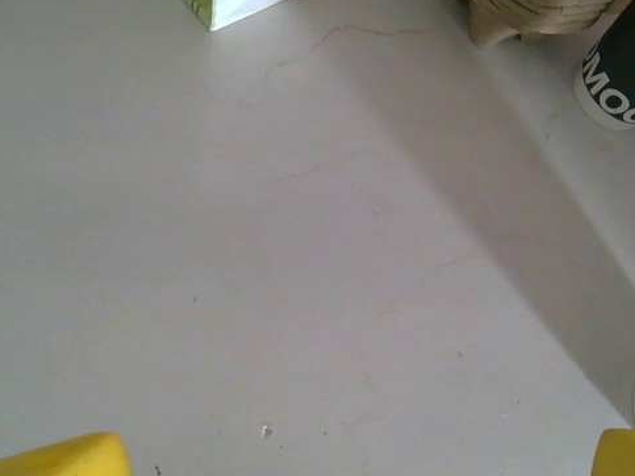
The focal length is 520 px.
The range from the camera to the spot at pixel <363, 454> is 24.4 centimeters.
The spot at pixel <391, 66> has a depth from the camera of 33.5 centimeters.
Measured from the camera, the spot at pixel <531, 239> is 31.2 centimeters away.
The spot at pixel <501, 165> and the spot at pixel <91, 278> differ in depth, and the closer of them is the spot at pixel <91, 278>.
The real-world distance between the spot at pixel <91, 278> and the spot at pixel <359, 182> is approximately 14.9 centimeters.
